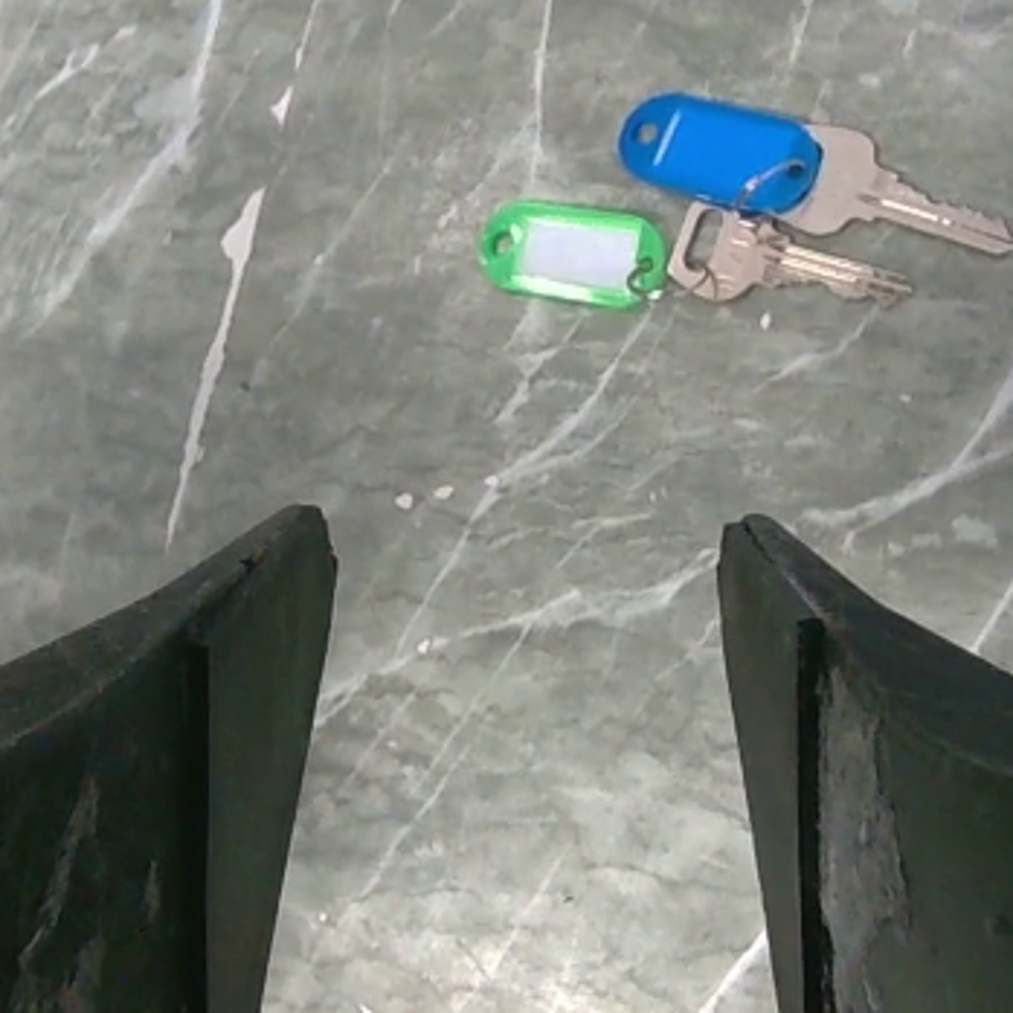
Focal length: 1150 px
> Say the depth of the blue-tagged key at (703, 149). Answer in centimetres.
~25.8 cm
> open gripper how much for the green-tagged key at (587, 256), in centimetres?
~2.3 cm
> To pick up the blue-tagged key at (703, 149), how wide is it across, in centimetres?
~2.2 cm
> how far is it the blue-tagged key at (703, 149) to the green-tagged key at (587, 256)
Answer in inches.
~1.4 in
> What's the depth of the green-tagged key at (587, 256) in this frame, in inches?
~10.5 in
